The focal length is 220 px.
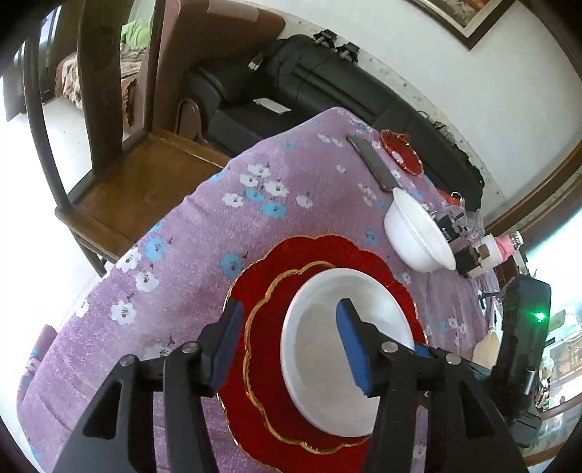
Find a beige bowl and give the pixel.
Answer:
(487, 345)

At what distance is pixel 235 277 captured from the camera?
17.4cm

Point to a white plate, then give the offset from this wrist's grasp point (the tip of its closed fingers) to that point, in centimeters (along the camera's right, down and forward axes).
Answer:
(327, 349), offset (2.9, 4.7, 3.0)

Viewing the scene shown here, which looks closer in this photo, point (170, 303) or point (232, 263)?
point (170, 303)

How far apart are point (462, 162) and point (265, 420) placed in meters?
1.80

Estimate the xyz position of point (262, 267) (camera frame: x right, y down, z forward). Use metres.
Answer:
(-0.019, 0.015, 0.151)

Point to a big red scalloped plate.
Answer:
(262, 276)

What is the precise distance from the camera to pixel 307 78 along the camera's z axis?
1.12m

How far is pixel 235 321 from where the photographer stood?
0.332 ft

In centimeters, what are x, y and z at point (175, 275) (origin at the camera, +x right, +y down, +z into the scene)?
(-8.7, 2.3, 15.3)

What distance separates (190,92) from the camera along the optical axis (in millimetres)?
895

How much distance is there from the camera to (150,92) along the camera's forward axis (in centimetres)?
43.8

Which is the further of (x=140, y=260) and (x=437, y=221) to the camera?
(x=437, y=221)

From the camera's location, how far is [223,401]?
0.10 m

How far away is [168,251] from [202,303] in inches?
2.00

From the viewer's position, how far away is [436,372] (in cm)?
6.0

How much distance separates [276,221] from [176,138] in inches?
23.56

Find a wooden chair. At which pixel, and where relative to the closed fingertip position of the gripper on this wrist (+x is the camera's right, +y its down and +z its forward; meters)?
(127,170), offset (-0.438, -0.234, 0.330)

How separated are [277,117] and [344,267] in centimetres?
112.8

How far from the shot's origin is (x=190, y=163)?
0.57 meters
